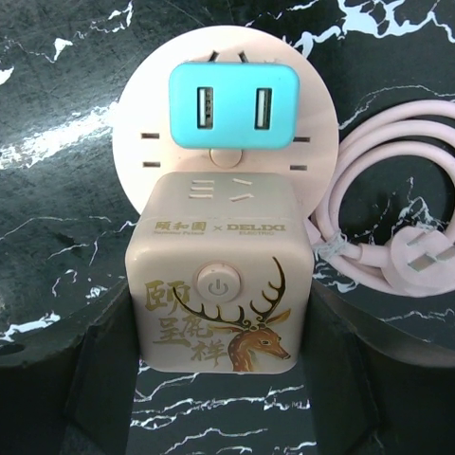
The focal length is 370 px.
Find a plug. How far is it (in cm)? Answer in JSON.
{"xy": [226, 104], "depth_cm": 11.3}
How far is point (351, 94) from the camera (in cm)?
18.2
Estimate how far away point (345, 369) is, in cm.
8.5
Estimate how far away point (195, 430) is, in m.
0.28
